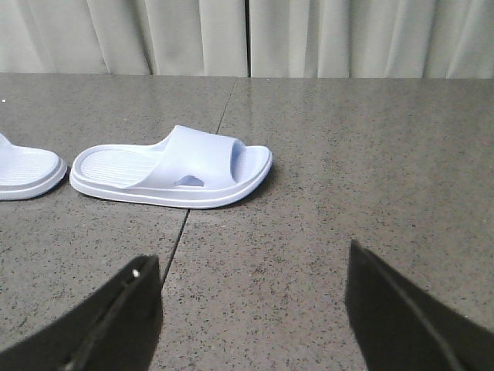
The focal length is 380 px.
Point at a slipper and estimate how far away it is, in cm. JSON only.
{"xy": [196, 169], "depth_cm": 41.6}
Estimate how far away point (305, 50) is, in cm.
71.0
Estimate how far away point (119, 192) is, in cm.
42.9
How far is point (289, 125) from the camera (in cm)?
57.9
